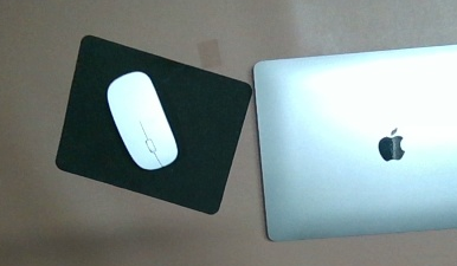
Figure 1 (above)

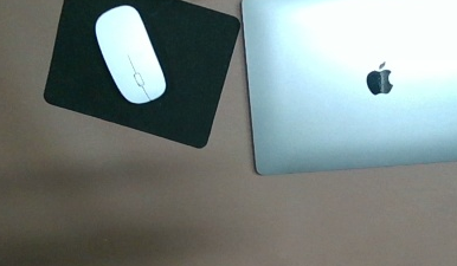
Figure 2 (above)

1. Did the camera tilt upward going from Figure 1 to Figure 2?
No.
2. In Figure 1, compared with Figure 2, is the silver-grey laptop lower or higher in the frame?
Lower.
